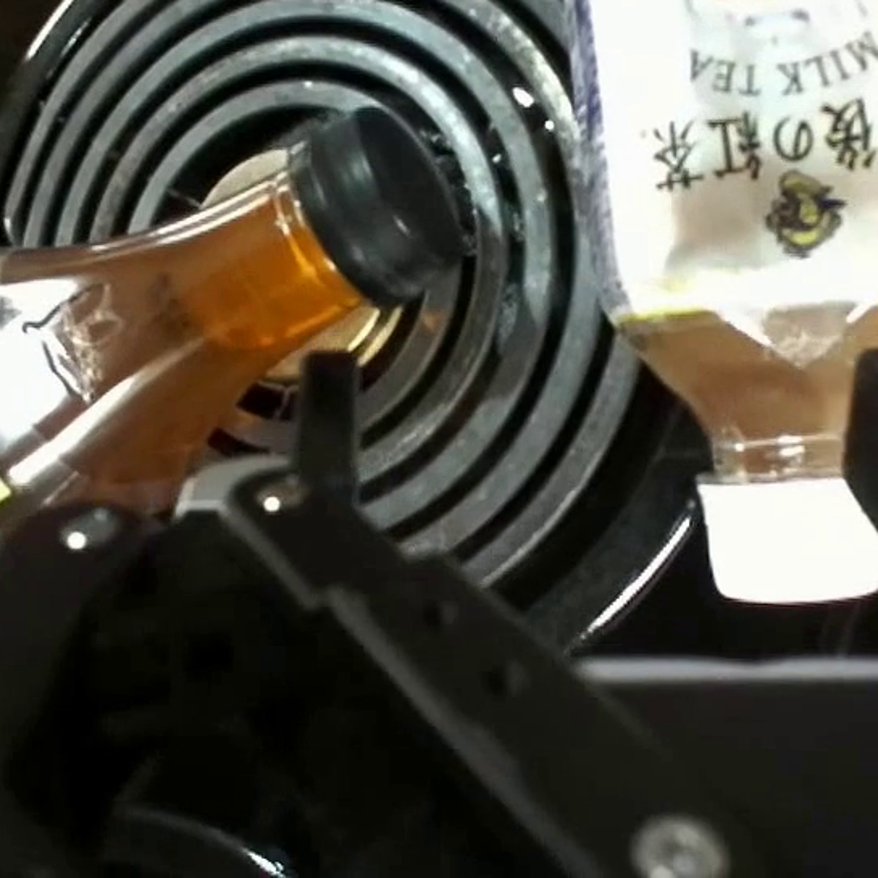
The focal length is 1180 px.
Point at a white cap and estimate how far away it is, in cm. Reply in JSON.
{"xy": [794, 544], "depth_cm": 21.0}
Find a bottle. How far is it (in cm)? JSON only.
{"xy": [34, 383], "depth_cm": 24.9}
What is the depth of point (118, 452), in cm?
25.5
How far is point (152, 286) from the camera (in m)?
0.248
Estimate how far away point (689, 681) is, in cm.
9.8
